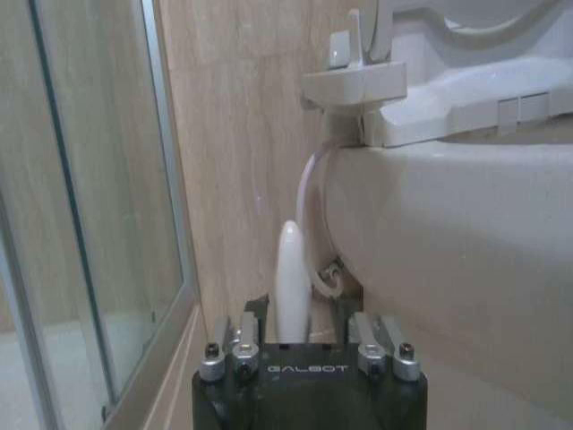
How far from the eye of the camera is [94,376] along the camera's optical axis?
436 mm

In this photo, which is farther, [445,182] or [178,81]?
[178,81]

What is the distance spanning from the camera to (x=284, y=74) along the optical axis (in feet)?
2.433

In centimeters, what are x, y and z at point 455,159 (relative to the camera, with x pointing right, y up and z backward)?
(16.3, 4.4, -28.2)

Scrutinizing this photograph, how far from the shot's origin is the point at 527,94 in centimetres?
42.9

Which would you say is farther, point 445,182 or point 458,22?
point 458,22

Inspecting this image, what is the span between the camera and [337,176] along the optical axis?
0.521 meters

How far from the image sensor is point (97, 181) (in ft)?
1.678

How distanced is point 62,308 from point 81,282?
5.0cm

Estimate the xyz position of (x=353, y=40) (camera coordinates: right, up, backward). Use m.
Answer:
(0.117, 0.242, -0.523)

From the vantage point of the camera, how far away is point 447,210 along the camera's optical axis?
11.53 inches

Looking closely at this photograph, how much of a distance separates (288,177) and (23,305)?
561 millimetres

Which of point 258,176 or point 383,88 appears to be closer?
point 383,88

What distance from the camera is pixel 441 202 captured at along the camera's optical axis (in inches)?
11.72

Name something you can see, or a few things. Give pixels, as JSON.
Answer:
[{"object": "toilet brush", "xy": [293, 283]}]

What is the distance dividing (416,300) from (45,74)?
0.554 metres

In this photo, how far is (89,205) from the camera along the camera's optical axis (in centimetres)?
49.1

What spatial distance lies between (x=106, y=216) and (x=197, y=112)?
0.301 m
